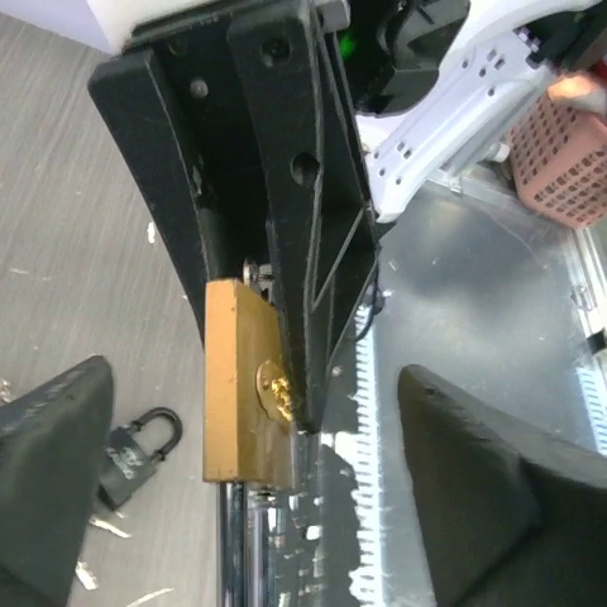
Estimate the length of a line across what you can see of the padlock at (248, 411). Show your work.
Physical size: about 5.2 cm
Endpoints: (247, 482), (251, 288)
Apparent size = sqrt((251 - 247)^2 + (482 - 288)^2) = 194 px
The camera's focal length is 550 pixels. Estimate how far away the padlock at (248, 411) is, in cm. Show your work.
Distance = focal length * physical size / apparent size = 550 * 5.2 / 194 = 14.7 cm
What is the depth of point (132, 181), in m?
0.65
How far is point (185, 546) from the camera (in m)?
0.47
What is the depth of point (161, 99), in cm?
16.0
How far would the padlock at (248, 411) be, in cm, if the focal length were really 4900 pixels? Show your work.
Distance = focal length * physical size / apparent size = 4900 * 5.2 / 194 = 131.3 cm
